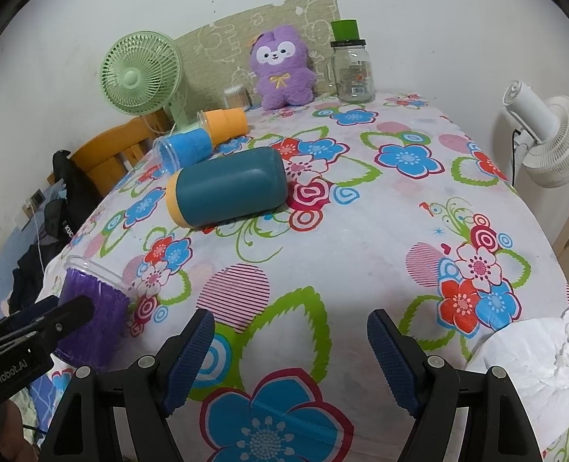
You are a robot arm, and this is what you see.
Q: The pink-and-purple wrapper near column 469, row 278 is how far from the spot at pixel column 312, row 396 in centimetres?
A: no pink-and-purple wrapper in this image
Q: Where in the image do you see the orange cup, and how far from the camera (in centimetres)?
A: column 224, row 123, 37.9 centimeters
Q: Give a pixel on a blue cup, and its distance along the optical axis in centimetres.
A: column 185, row 148, 32.7 centimeters
